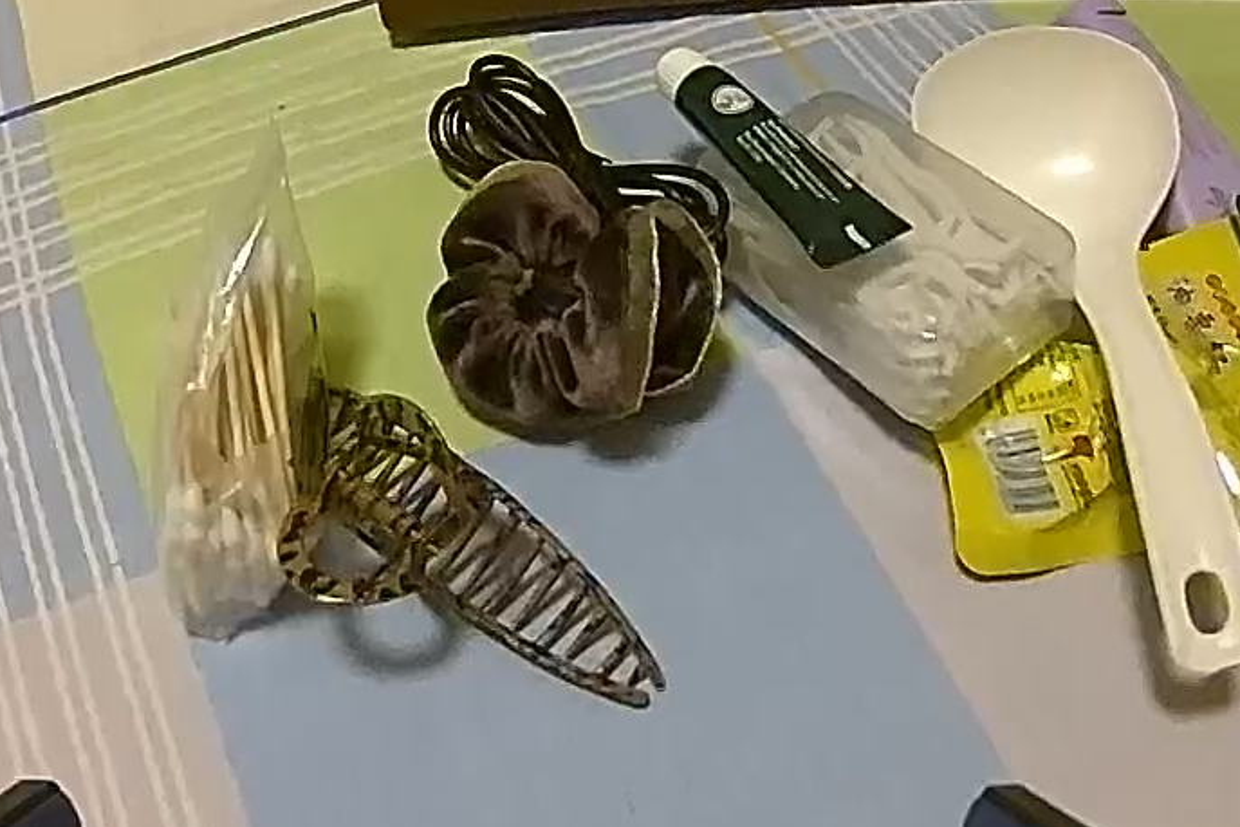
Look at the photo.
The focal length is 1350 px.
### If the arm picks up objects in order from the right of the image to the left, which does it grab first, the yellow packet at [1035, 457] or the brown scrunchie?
The yellow packet.

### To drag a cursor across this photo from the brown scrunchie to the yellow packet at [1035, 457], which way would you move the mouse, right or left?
Right.

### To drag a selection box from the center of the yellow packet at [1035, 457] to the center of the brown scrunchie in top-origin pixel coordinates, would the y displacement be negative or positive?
Negative.

